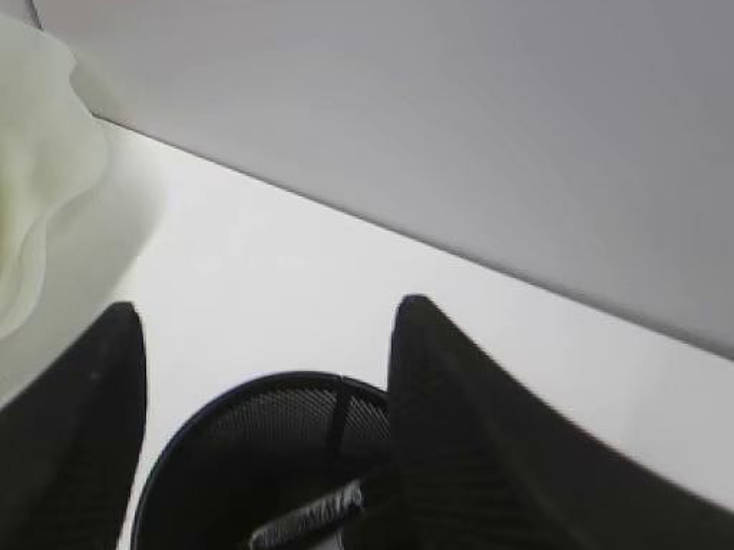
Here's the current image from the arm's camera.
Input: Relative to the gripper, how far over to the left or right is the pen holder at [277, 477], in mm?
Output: 2 mm to the right, roughly.
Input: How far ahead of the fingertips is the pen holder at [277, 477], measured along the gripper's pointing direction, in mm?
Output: The pen holder at [277, 477]: 36 mm.
